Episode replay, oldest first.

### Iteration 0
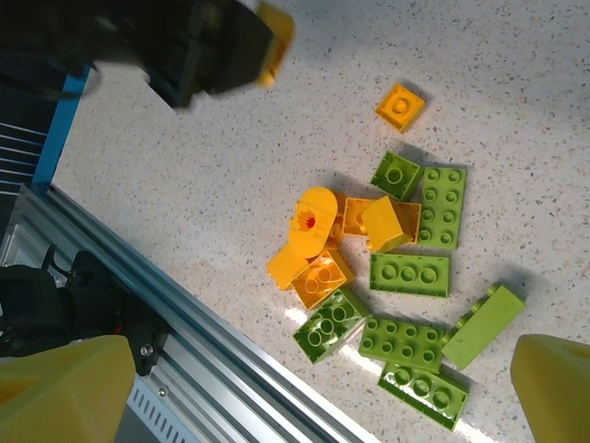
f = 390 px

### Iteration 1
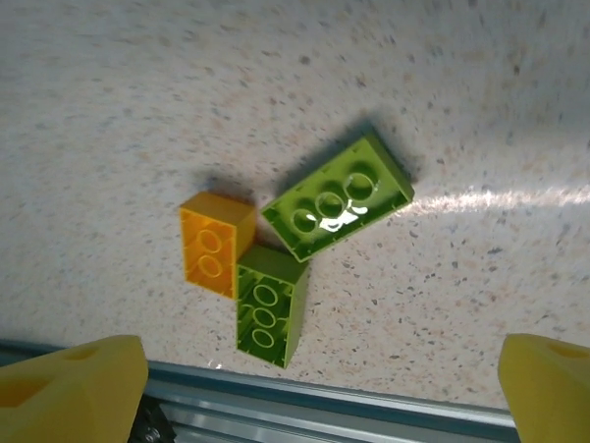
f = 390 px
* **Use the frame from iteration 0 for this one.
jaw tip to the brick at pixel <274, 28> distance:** 8.9 in
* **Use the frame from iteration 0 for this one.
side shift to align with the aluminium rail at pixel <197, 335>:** 5.2 in left
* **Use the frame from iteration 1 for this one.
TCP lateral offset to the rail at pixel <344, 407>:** 0.7 in right
